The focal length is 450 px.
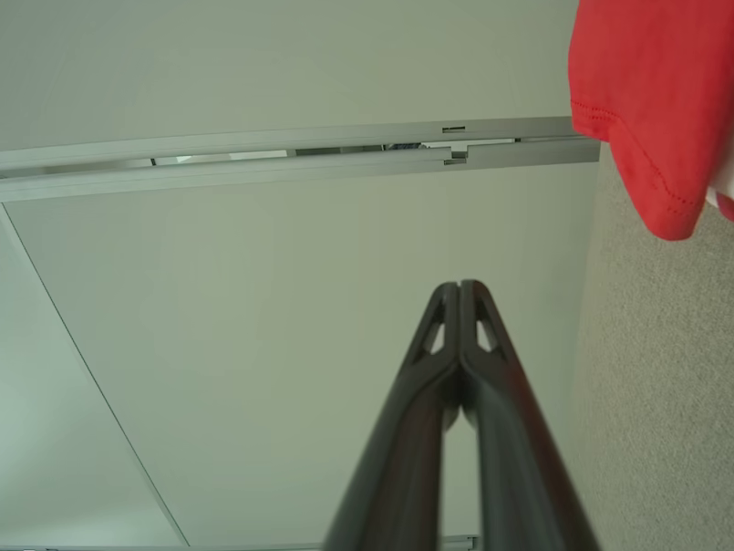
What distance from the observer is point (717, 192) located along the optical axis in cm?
13.6

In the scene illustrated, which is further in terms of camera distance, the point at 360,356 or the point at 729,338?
the point at 360,356

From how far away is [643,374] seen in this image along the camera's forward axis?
0.816ft

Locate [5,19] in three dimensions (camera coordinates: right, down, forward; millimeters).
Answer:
(-470, -335, 634)

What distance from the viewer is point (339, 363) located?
2.715 ft

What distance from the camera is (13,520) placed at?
3.893 feet

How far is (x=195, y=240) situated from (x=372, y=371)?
364 mm

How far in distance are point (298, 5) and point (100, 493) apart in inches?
43.01

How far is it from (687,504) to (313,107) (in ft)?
2.021

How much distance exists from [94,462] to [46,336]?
0.324 meters

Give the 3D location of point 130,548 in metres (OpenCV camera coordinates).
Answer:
(-0.562, 0.658, 1.192)

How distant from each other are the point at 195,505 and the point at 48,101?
86.0cm

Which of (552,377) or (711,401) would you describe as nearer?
(711,401)

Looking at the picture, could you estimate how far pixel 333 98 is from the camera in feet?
2.099

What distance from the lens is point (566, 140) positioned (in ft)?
1.950

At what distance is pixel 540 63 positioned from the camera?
57.2 cm

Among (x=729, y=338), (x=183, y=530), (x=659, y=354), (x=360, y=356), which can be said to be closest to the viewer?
(x=729, y=338)

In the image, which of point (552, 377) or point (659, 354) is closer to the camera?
point (659, 354)

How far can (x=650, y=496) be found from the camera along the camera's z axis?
0.830 feet

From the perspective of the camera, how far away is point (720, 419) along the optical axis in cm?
17.9

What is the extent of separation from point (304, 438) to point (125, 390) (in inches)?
13.54

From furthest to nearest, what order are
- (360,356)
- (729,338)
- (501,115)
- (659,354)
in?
(360,356) > (501,115) > (659,354) > (729,338)

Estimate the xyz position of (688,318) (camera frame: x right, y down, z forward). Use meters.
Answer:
(0.156, 0.022, 0.197)
